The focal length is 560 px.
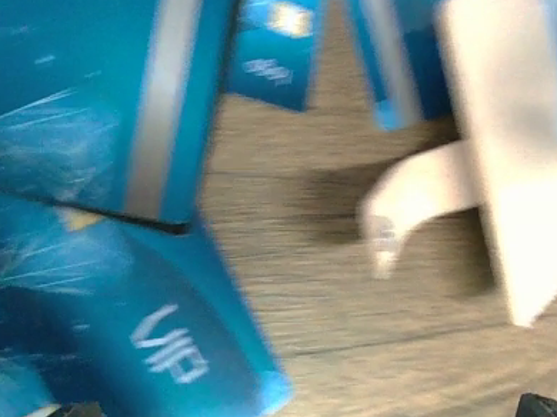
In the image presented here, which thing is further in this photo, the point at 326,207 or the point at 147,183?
the point at 326,207

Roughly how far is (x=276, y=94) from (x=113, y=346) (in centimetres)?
8.2

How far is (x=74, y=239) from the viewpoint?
138 mm

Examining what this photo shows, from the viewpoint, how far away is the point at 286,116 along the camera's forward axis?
0.543 feet

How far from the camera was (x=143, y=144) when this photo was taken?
0.478 ft

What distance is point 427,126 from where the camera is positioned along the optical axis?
0.613ft

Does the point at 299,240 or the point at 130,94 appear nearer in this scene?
the point at 130,94

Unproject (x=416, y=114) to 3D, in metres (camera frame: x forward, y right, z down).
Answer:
(0.185, 0.046, -0.031)

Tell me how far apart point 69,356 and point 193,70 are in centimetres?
7.9

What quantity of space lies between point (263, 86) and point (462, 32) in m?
0.06

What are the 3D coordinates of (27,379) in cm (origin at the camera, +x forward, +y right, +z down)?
(13.3, -5.9, 4.0)

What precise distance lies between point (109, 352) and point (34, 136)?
0.181 ft

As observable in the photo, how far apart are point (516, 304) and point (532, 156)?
0.160 ft

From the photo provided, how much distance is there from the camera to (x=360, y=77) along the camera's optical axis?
17.7cm

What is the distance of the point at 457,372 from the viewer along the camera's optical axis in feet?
0.62

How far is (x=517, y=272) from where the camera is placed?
0.18m

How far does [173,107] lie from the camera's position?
0.15 m

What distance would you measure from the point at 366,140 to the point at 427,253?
1.71 inches

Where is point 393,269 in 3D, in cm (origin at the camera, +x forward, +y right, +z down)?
(17.8, 3.7, 2.0)

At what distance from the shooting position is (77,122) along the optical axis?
0.458ft
